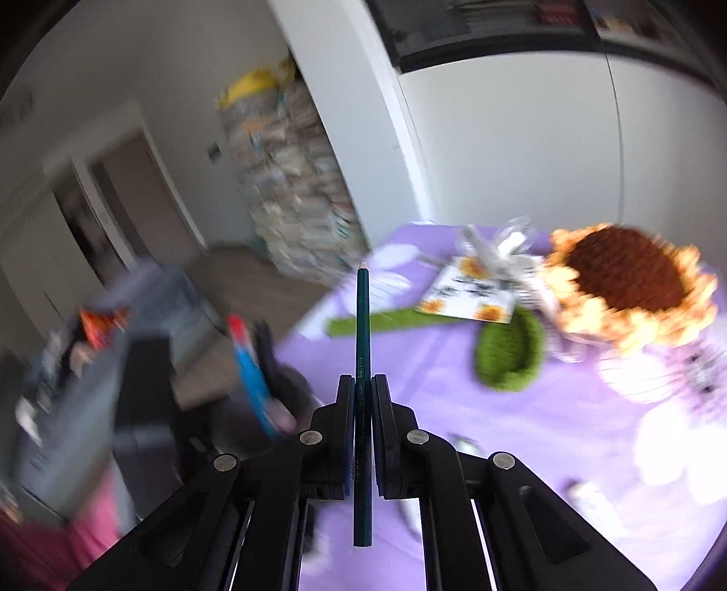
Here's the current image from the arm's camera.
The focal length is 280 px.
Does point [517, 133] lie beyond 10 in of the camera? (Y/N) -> Y
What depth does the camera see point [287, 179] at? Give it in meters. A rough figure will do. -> 1.12
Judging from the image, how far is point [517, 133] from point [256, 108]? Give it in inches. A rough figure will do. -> 46
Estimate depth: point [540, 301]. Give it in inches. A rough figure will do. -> 7
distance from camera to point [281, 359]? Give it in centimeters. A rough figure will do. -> 32
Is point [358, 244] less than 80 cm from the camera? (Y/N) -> N
